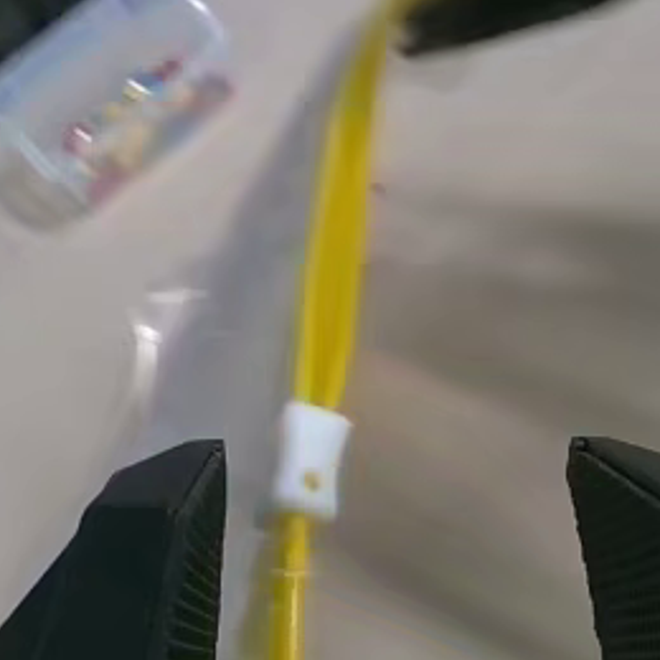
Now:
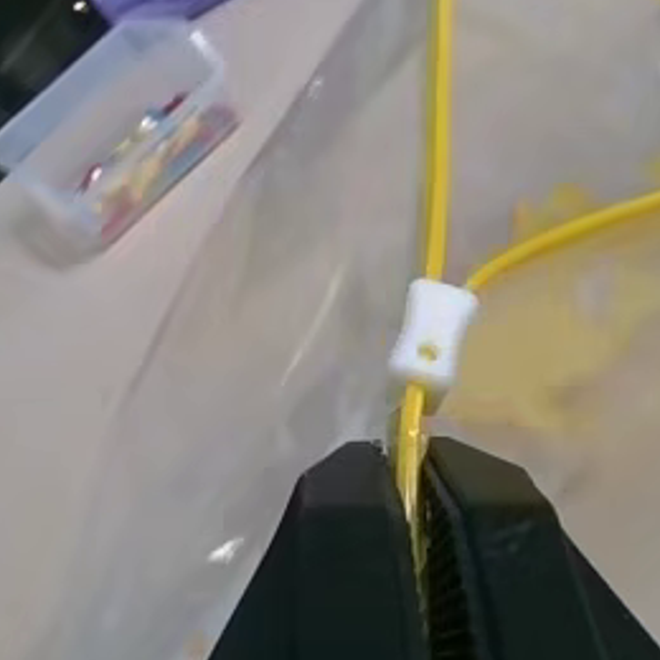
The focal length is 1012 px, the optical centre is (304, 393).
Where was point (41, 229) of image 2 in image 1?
[21, 187]
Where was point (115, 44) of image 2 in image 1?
[107, 3]
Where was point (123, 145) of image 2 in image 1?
[111, 107]
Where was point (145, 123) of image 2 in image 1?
[135, 86]
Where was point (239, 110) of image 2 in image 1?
[236, 81]
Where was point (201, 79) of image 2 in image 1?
[197, 46]
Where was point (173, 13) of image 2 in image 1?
out of view
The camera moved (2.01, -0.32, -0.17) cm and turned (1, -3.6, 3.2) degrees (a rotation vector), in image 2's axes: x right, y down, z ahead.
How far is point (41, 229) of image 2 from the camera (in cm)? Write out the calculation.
Same point in image 1: (21, 187)
Lens distortion: small
With the camera's turn undone = (21, 187) rotated by (-1, 3.6, -3.2) degrees = (79, 222)
Disparity in x = 79 − 41 = 38 px
Pixels from centre = 79 − 304 = -225 px
Depth = (focal length × move right − pixels from centre × move ahead) ÷ disparity = (1012 × 2.01 − (-225) × (-0.17)) ÷ 38 = (2034.12 − 38.25) ÷ 38 = 1995.87 ÷ 38 = 52.5 cm
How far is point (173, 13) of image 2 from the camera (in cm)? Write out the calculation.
Same point in image 1: out of view, so can't triangulate
Depth ≈ 61.7 cm
